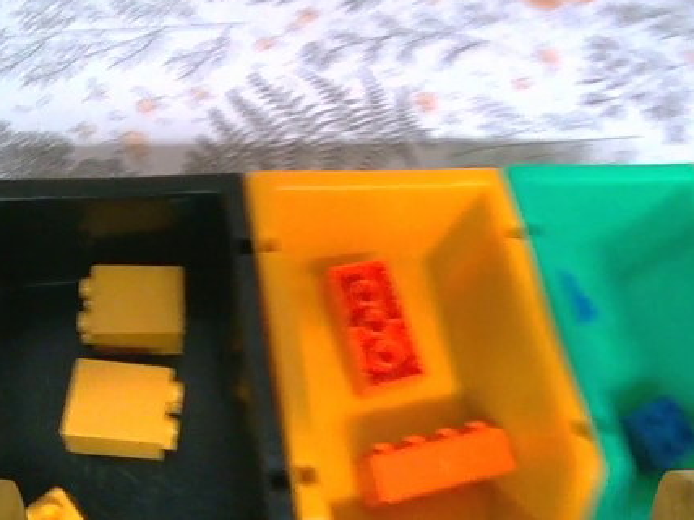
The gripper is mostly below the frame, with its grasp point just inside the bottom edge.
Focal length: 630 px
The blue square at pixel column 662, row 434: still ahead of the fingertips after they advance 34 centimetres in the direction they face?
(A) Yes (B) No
(B)
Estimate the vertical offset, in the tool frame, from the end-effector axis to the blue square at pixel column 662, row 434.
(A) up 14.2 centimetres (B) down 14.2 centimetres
(B)
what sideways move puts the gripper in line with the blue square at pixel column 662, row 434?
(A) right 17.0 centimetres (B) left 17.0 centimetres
(A)
